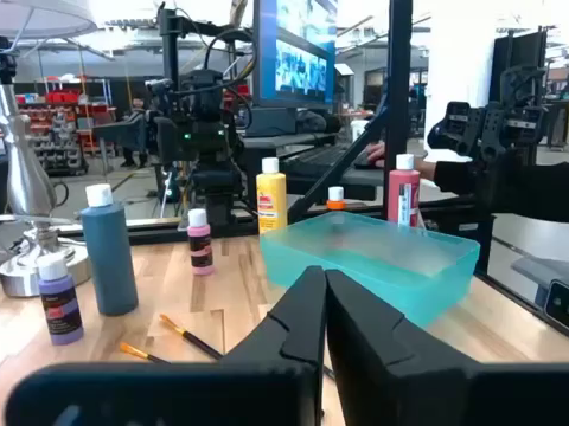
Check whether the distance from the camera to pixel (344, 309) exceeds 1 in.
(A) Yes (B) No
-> A
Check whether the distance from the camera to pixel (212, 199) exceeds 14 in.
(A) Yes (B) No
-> A
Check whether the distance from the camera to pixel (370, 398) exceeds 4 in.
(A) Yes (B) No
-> B
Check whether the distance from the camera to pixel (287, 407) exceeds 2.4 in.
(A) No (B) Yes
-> A
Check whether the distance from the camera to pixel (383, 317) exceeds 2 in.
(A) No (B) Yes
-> B
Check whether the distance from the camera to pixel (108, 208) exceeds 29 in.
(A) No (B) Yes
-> A
